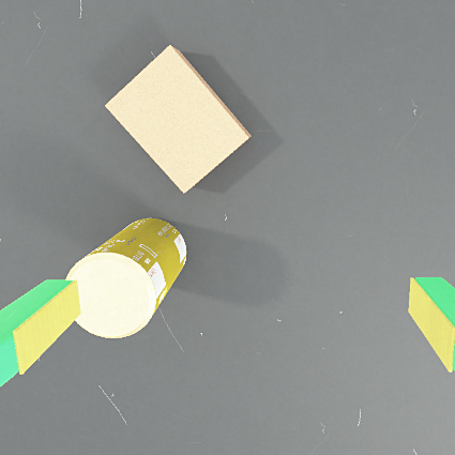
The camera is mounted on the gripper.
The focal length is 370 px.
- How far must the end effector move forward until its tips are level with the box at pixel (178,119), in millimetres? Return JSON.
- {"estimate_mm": 242}
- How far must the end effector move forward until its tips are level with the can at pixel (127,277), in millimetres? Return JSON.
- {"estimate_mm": 164}
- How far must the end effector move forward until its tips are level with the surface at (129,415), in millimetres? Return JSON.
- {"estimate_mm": 271}
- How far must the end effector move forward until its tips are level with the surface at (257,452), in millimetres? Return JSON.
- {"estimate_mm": 270}
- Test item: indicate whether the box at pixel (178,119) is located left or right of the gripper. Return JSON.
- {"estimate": "left"}
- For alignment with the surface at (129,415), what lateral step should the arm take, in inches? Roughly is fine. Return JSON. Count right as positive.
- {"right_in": -6}
